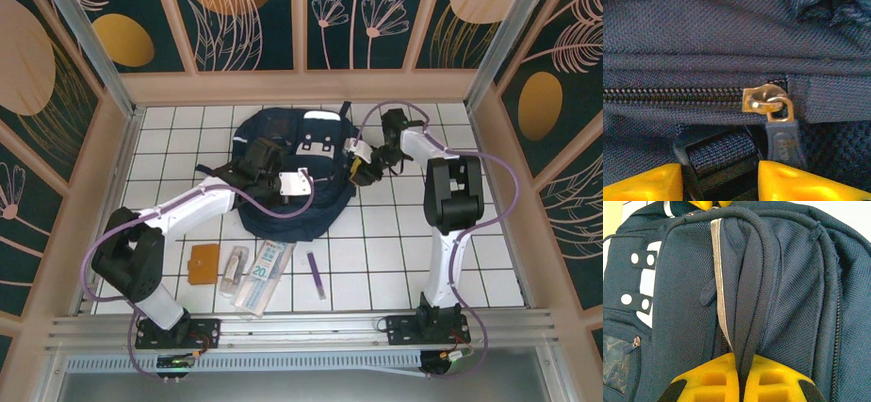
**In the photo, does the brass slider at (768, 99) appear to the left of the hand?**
nope

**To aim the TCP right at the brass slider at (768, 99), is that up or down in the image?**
up

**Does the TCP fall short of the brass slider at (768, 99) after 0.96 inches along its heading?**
nope

